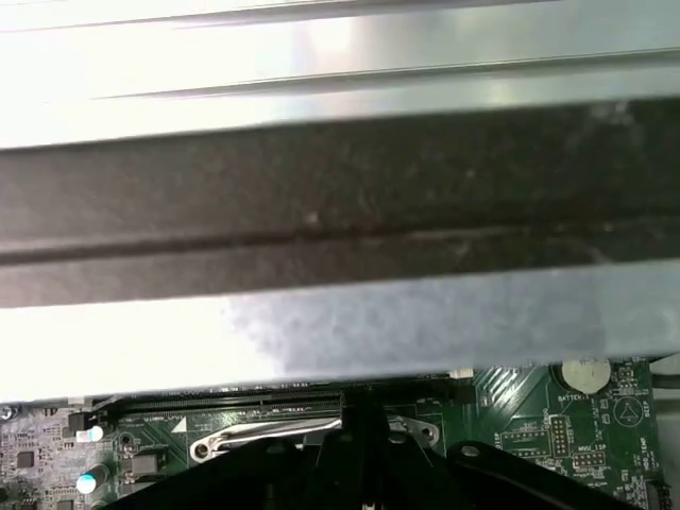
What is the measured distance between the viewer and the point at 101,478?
170 mm

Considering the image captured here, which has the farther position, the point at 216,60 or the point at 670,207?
the point at 216,60

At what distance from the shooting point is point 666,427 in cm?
18.7

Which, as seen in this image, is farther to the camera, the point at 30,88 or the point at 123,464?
the point at 30,88

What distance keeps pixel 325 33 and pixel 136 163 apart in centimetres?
21.4

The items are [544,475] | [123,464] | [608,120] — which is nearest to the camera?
[608,120]

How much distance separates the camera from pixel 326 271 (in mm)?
30

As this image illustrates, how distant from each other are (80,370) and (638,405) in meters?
0.21

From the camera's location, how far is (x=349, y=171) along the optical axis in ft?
0.10

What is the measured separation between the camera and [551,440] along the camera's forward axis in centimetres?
17.3

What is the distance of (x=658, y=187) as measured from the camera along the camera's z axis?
29 millimetres

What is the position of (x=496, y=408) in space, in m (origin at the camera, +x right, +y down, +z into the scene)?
(0.066, 0.060, 0.174)

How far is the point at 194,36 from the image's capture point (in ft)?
0.70

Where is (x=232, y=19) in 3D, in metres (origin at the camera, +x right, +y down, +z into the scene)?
(-0.054, -0.125, 0.214)

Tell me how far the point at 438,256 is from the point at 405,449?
81 mm

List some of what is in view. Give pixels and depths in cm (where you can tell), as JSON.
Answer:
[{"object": "silver locking lever", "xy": [267, 434]}, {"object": "case wall", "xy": [340, 213], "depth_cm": 2.9}]

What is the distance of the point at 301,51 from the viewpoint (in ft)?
0.70

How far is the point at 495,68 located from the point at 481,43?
0.01 m
